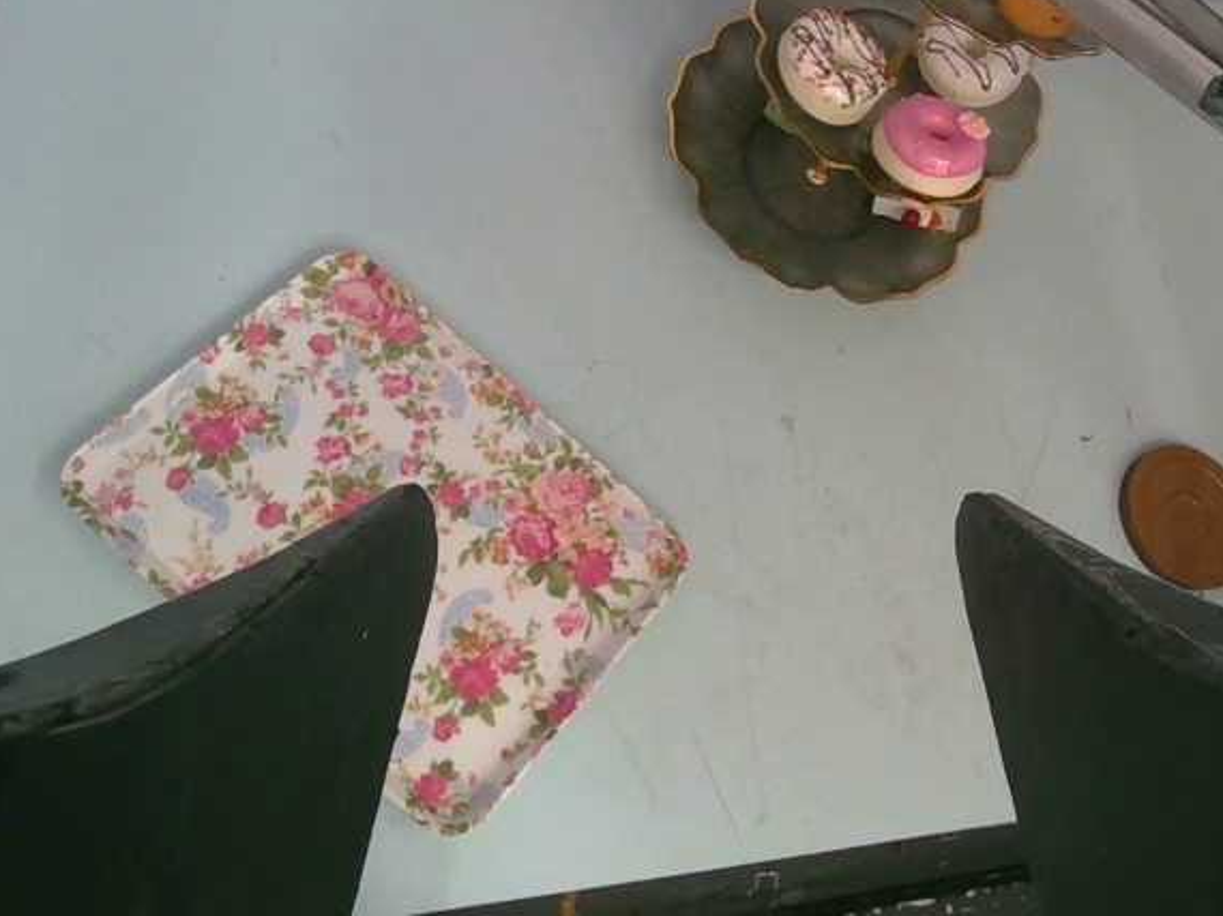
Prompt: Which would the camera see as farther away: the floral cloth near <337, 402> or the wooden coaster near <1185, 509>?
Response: The wooden coaster

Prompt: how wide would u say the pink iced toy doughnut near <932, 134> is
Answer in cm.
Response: 7 cm

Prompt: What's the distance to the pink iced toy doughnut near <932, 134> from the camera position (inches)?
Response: 21 in

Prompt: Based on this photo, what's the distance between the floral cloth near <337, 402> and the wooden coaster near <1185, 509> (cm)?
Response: 60 cm

